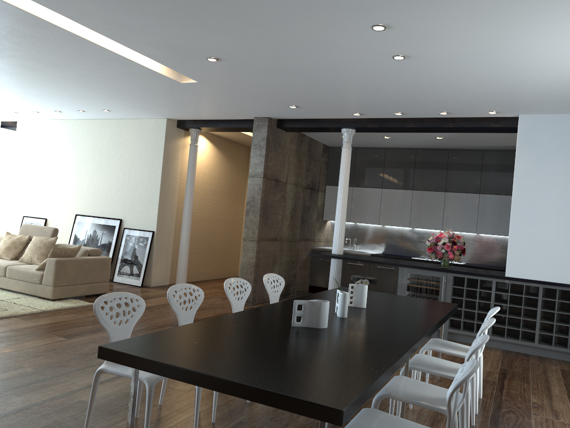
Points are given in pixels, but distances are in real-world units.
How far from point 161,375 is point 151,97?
5.83 m

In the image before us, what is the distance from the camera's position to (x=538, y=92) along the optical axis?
5293 mm

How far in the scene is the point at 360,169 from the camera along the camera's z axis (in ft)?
32.6

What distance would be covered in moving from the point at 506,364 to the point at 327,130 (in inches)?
168

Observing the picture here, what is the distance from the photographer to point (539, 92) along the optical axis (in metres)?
5.27

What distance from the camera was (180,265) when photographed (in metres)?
8.94

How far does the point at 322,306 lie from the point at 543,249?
4176mm

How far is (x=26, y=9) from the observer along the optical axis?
4.31 m

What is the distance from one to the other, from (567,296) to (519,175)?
5.41 feet

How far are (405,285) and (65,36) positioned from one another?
5.09m

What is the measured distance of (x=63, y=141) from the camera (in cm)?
986

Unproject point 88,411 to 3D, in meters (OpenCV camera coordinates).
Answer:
(-1.15, 1.15, 2.88)

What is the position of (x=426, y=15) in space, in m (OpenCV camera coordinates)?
(1.05, -1.47, 3.67)

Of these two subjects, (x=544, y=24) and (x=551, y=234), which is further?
(x=551, y=234)

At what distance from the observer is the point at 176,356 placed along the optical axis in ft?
7.31

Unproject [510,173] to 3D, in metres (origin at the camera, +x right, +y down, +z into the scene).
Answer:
(3.99, -0.72, 8.72)

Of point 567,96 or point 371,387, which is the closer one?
point 371,387

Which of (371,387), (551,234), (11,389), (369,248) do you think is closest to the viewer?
(371,387)

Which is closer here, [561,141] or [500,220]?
[561,141]

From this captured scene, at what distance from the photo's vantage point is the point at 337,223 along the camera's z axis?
7682 millimetres

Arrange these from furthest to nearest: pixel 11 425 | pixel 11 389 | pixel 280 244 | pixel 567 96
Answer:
1. pixel 280 244
2. pixel 567 96
3. pixel 11 389
4. pixel 11 425

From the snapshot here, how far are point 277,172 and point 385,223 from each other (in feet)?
8.75

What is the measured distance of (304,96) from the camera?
6361 millimetres
